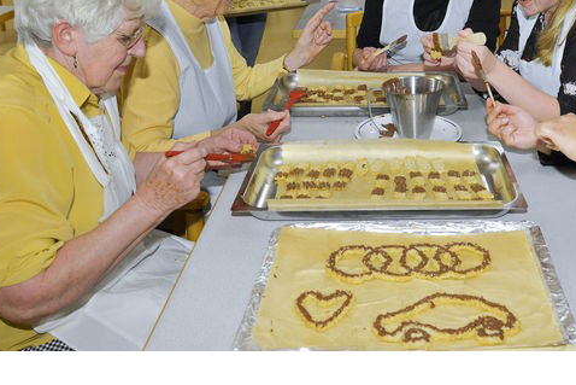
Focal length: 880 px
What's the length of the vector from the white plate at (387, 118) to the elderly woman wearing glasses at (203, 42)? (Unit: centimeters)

About 52.5 cm

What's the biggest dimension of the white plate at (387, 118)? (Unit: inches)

About 9.1 in

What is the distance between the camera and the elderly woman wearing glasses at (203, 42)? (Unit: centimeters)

About 219.7 cm

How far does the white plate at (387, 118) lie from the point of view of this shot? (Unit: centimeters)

About 202.8 cm

